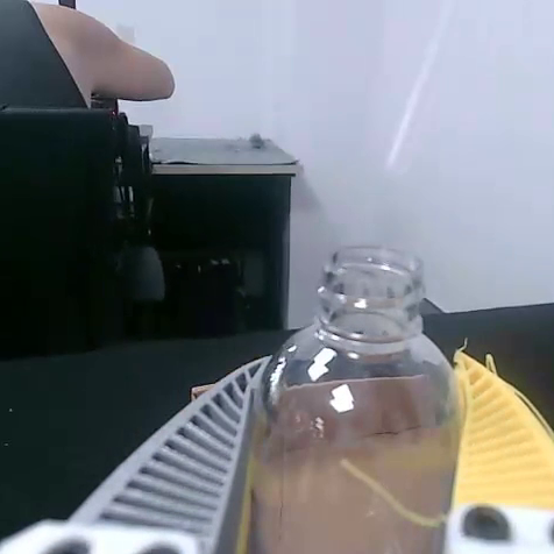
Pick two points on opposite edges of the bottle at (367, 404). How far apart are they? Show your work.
Physical span ~ 4.1 cm
Endpoints: (257, 400), (459, 409)
Apparent span = sqrt((459 - 257)**2 + (409 - 400)**2) = 202 px
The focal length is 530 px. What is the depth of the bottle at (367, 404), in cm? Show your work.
Depth = focal length * physical span / apparent span = 530 * 4.1 / 202 = 10.8 cm
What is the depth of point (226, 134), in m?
1.97
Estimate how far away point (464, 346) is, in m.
0.47
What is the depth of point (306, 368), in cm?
10.5
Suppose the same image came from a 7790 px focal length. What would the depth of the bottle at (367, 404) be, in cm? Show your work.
Depth = focal length * physical span / apparent span = 7790 * 4.1 / 202 = 158.1 cm
